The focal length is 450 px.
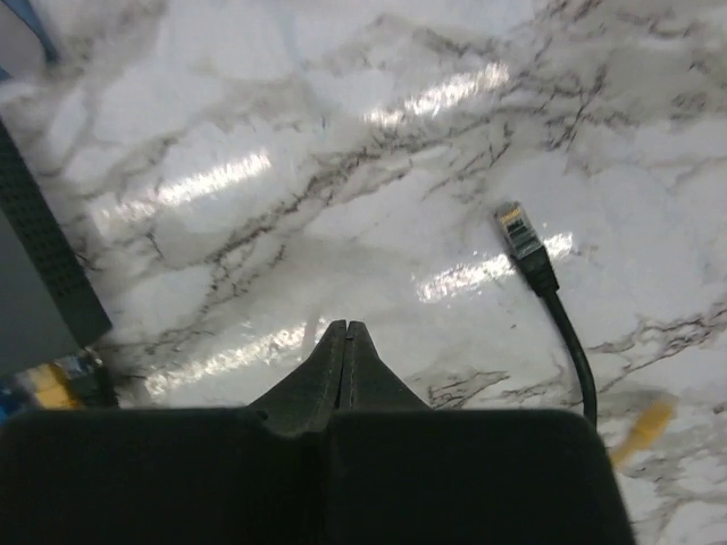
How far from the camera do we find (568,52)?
17.5cm

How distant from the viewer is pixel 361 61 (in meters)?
0.174

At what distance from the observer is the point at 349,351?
0.376 ft

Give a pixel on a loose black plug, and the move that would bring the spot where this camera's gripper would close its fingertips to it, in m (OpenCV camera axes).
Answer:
(525, 243), offset (0.073, -0.033, 0.039)

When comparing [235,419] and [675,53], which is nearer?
[235,419]

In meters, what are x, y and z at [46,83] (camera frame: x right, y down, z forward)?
(-0.126, -0.075, 0.173)

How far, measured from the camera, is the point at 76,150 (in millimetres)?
180

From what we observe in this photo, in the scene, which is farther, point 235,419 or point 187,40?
point 187,40

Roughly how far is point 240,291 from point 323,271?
3.8 cm

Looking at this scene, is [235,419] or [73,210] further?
[73,210]

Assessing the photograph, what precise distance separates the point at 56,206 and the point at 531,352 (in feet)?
0.719

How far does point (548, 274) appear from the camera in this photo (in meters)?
0.190

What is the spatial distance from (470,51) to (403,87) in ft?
0.097

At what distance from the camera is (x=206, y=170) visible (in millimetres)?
183

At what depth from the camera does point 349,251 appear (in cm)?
19.4

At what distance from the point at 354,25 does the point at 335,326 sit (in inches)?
4.57

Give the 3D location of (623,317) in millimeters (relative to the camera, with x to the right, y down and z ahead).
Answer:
(119, 20, 206)

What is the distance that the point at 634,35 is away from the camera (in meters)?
0.174

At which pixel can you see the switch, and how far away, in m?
(35,260), 0.169 m
